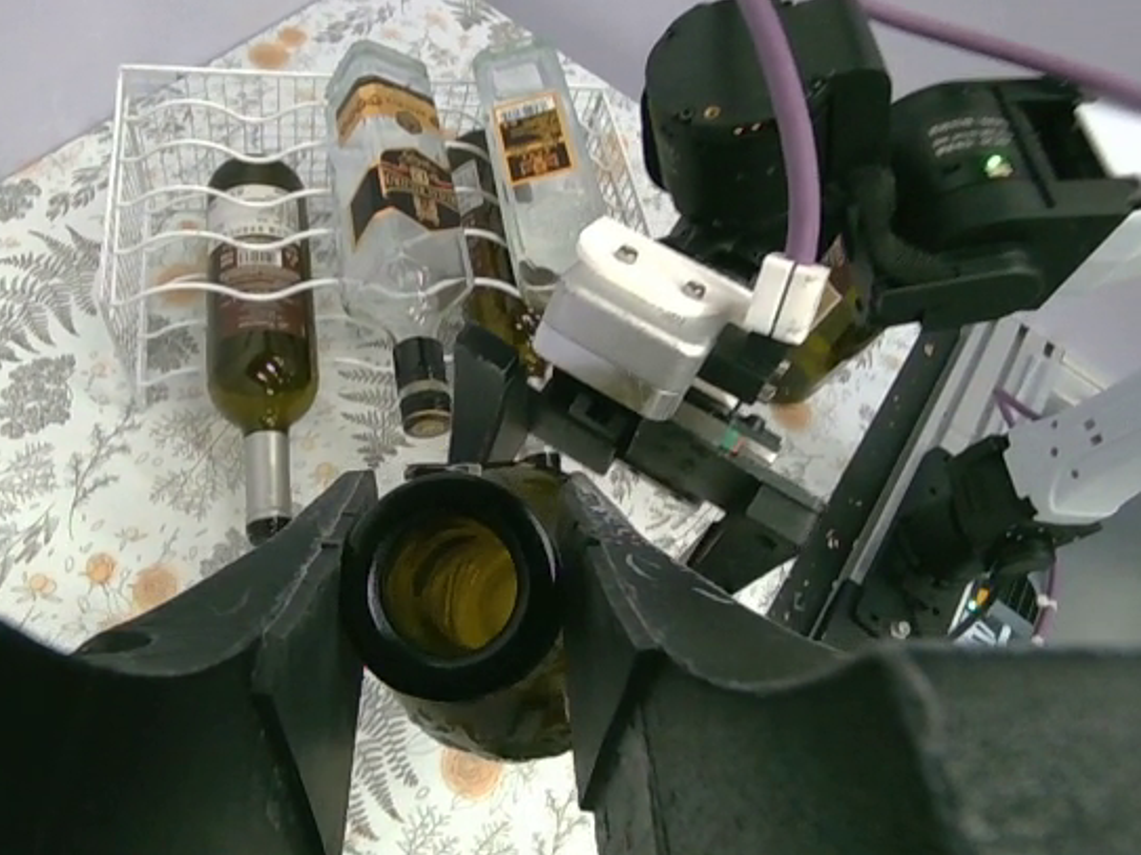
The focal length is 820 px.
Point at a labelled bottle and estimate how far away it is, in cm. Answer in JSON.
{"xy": [536, 141], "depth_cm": 54.0}
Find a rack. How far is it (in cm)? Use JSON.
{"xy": [181, 116], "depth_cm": 76.0}
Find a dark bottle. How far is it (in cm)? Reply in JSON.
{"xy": [452, 593], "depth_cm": 12.0}
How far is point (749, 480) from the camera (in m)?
0.25
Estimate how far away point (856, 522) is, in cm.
68.2
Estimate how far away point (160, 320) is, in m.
0.65
